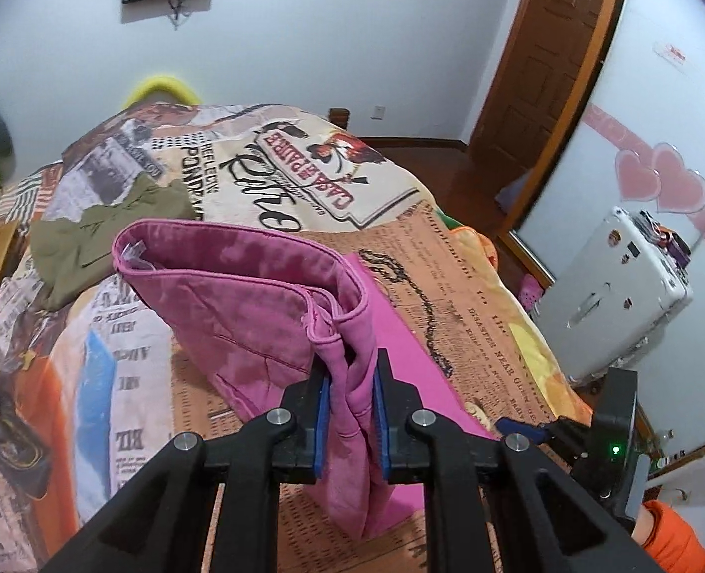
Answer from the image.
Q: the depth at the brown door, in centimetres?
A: About 125.7 cm.
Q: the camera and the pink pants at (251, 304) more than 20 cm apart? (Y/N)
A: N.
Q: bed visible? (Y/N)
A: Y.
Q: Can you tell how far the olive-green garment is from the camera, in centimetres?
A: About 35.5 cm.
